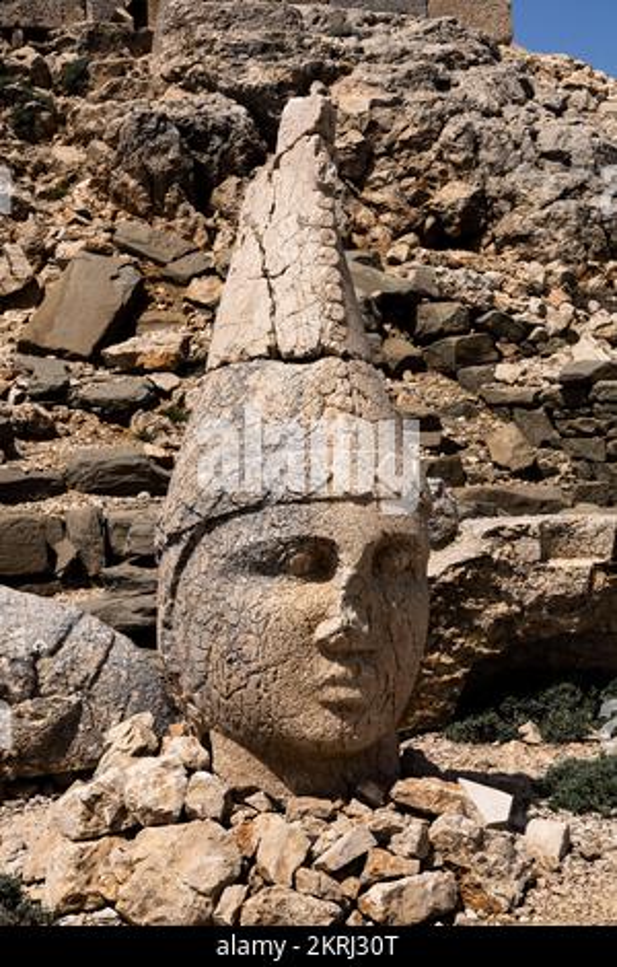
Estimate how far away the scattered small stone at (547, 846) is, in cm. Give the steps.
Endpoints: (548, 818), (548, 869)
Real span ≈ 18.5 cm
Apparent span = 869 - 818 = 51 px
Focal length ≈ 1210 px
Depth = focal length · real span / apparent span = 1210 · 18.5 / 51 = 438.9 cm
